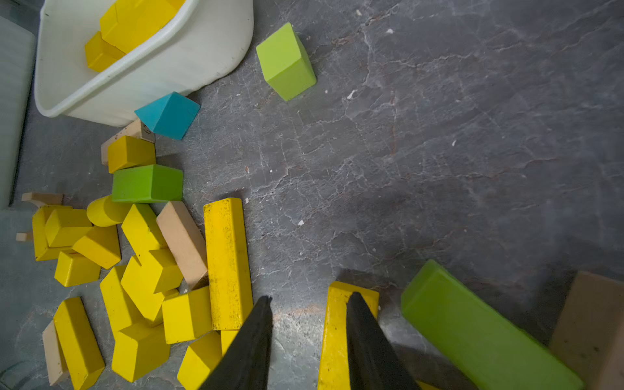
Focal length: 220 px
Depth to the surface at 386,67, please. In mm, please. It's about 153 millimeters away.
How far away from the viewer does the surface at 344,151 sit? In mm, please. Looks like 157 millimeters.
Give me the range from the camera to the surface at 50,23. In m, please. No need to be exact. 0.25 meters.
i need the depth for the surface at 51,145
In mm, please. Maybe 347 millimeters.
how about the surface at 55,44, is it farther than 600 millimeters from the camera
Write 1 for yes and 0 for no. 0
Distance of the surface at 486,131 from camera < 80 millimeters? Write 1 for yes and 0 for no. 0
